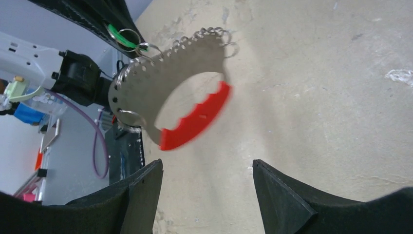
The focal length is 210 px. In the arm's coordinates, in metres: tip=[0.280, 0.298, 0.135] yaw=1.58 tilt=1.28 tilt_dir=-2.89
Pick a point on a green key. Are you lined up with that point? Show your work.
Green key: pixel (117, 35)
Spot straight below the gripper: (275, 190)
Gap right in the picture ≈ -0.035 m
Gap up in the picture ≈ 0.097 m
Picture right, in the arm's axes = (cos(yaw), sin(yaw)) = (cos(1.58), sin(1.58)) = (-0.009, 1.000)
Picture up, in the arm's axes = (-sin(yaw), cos(yaw)) = (-1.000, -0.009)
Move = gap right * picture right + gap up * picture up = -0.035 * (-0.009, 1.000) + 0.097 * (-1.000, -0.009) = (-0.097, -0.036) m
New position = tip + move = (0.280, 0.298) + (-0.097, -0.036) = (0.183, 0.262) m
Length of the move = sqrt((-0.097)^2 + (-0.036)^2) = 0.103 m
Lined up (within 0.02 m)? 0.103 >= 0.02, so no
